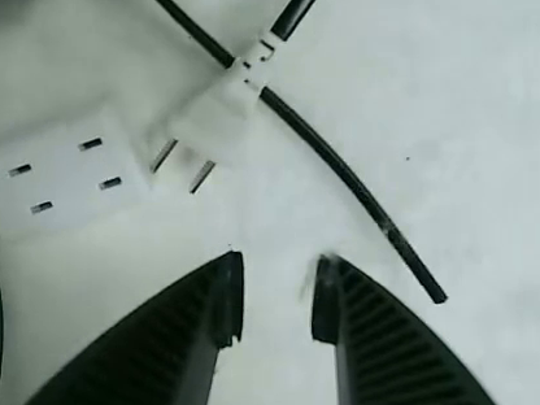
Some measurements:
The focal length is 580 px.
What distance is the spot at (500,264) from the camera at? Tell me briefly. Maybe 186 mm.
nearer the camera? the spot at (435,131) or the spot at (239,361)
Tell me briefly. The spot at (435,131) sits closer.
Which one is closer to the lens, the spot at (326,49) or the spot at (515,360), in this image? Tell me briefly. Closer: the spot at (326,49)
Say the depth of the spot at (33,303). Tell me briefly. 199 mm.
